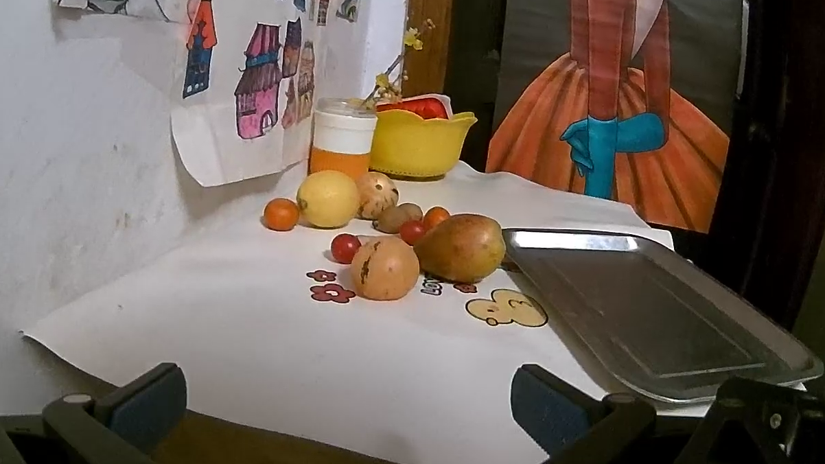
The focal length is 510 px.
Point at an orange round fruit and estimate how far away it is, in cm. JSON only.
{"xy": [385, 268], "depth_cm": 34.0}
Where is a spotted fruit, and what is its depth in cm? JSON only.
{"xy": [378, 195], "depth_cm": 52.1}
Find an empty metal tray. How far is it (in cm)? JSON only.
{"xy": [652, 309], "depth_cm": 37.1}
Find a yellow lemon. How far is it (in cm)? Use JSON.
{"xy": [329, 198], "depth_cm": 47.4}
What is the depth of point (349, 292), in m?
0.356
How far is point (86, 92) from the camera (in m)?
0.270
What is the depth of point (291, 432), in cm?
20.7
